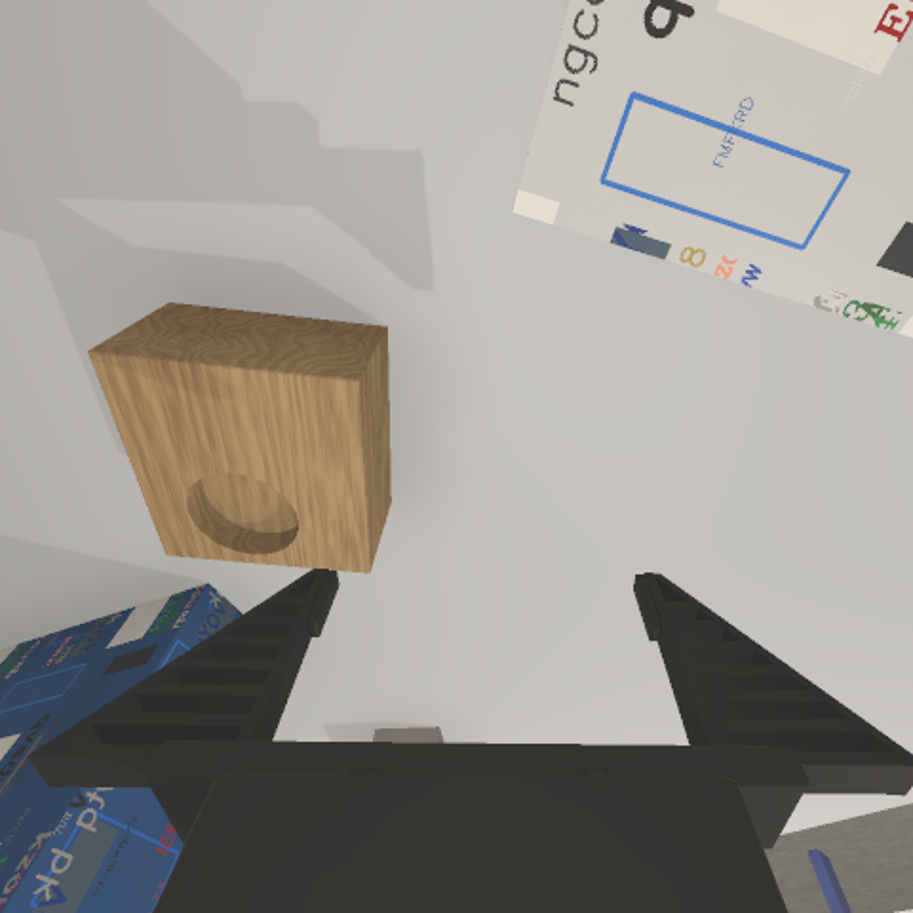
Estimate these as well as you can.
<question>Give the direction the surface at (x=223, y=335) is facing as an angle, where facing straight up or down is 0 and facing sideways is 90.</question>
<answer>about 90 deg</answer>
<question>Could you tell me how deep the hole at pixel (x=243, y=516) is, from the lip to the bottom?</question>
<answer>about 0.01 m</answer>
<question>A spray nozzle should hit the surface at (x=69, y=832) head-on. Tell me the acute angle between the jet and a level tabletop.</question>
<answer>about 0 deg</answer>
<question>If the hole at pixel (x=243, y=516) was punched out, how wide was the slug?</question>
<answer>about 0.04 m</answer>
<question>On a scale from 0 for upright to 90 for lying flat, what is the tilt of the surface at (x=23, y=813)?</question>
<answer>about 0 deg</answer>
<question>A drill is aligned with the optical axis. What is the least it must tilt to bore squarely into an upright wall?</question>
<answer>about 54 deg</answer>
